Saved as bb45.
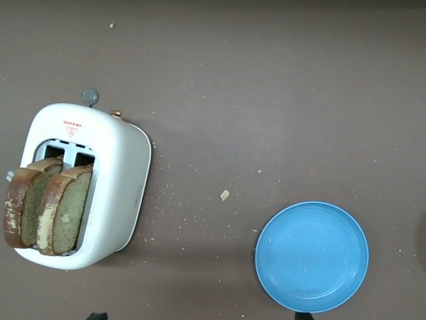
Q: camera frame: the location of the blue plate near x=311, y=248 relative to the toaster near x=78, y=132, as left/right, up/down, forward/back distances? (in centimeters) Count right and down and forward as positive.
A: [+34.6, +17.5, +15.8]
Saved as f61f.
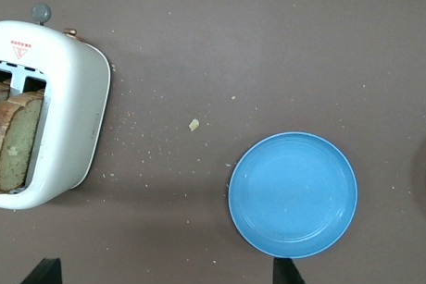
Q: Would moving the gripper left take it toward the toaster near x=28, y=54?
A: yep
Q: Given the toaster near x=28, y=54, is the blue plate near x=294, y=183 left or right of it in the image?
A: right
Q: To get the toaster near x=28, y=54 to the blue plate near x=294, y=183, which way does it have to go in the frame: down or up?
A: down
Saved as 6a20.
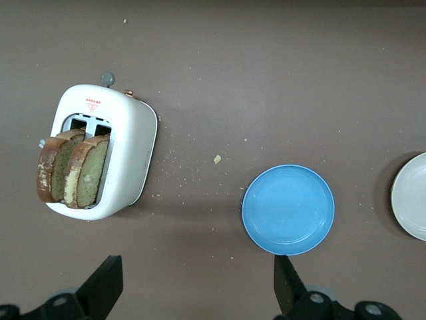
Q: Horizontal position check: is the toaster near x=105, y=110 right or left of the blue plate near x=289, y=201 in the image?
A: left
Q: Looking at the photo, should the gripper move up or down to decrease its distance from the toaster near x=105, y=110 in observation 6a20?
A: up
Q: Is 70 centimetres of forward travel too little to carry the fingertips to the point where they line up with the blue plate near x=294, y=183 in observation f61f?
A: nope
